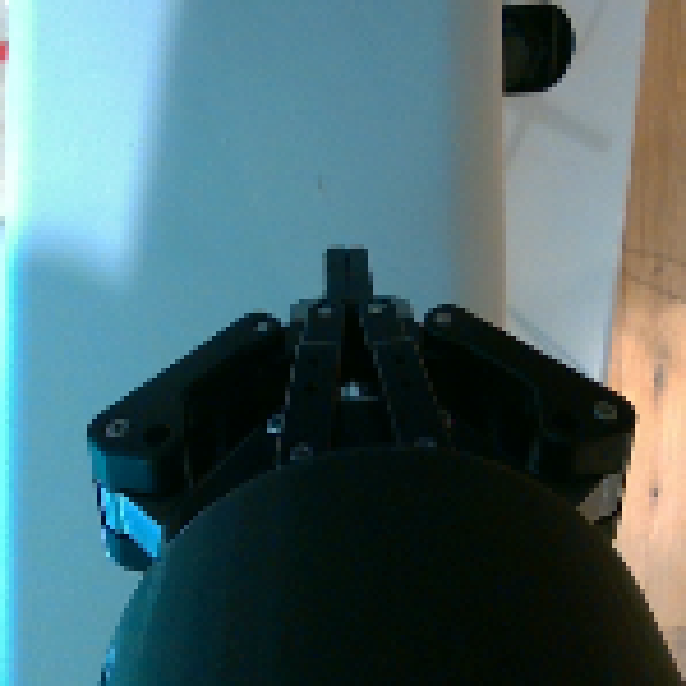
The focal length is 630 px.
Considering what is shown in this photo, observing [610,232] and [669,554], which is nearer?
[610,232]

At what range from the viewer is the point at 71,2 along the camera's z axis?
0.244 m

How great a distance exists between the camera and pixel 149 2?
0.240 m

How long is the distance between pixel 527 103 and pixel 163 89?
0.418 metres

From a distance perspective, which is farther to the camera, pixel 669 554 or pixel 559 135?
pixel 669 554

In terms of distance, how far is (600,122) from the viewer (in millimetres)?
572

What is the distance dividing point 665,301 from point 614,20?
1.322 ft

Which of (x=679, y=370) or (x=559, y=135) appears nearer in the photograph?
(x=559, y=135)

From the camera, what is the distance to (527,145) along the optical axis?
0.586 m

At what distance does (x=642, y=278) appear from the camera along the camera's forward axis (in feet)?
2.742

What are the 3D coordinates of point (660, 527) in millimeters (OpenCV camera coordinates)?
(490, 213, 991)

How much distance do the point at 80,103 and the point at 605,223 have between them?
517mm

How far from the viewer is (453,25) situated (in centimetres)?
22.7

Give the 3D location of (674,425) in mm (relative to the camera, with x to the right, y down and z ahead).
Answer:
(476, 89, 920)

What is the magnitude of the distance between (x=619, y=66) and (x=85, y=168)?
481 mm

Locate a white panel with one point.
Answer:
(227, 103)

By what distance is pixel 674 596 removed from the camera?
104.3 cm

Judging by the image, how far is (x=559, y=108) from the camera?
570 millimetres
